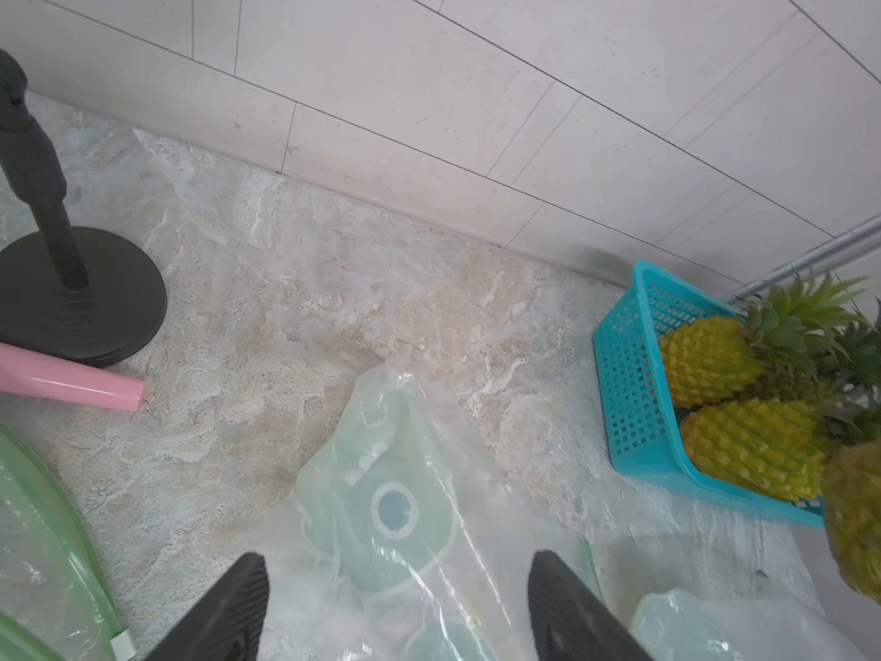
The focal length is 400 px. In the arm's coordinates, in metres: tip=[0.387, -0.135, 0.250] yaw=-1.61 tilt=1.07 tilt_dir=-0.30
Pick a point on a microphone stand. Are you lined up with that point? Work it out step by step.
Microphone stand: at (73, 296)
Where the gripper would land, going straight down: (257, 585)
Offset right in the image: about -0.163 m
Offset up in the image: about 0.170 m
Image right, in the arm's axes = (cos(yaw), sin(yaw)) = (cos(-1.61), sin(-1.61)) = (-0.039, -0.999)
Image up, in the arm's axes = (-sin(yaw), cos(yaw)) = (0.999, -0.039)
Move = offset right * image right + offset up * image up = -0.163 * (-0.039, -0.999) + 0.170 * (0.999, -0.039) = (0.176, 0.156) m
Goal = tip + move = (0.387, -0.135) + (0.176, 0.156) = (0.563, 0.021) m
Distance to move = sqrt(0.176^2 + 0.156^2) = 0.235 m
Lined up (within 0.02 m)? 0.235 >= 0.02, so no
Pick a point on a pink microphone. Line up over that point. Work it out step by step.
Pink microphone: at (18, 368)
Where the gripper would land, going straight down: (257, 585)
Offset right in the image: about -0.170 m
Offset up in the image: about 0.110 m
Image right, in the arm's axes = (cos(yaw), sin(yaw)) = (cos(-1.61), sin(-1.61)) = (-0.039, -0.999)
Image up, in the arm's axes = (-sin(yaw), cos(yaw)) = (0.999, -0.039)
Move = offset right * image right + offset up * image up = -0.170 * (-0.039, -0.999) + 0.110 * (0.999, -0.039) = (0.117, 0.166) m
Goal = tip + move = (0.387, -0.135) + (0.117, 0.166) = (0.504, 0.031) m
Distance to move = sqrt(0.117^2 + 0.166^2) = 0.203 m
Lined up before moving (within 0.02 m)? 0.203 >= 0.02, so no
